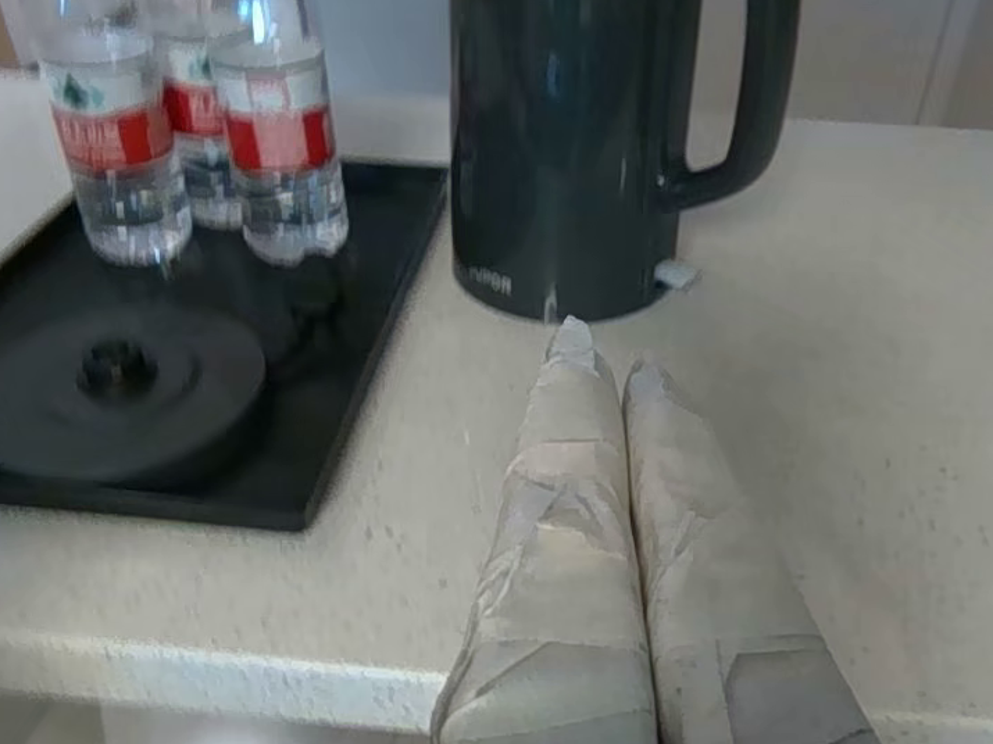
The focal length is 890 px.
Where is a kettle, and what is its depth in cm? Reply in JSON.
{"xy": [577, 185], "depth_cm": 46.2}
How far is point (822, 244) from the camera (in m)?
0.590
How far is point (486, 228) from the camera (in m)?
0.494
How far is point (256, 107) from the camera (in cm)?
48.7
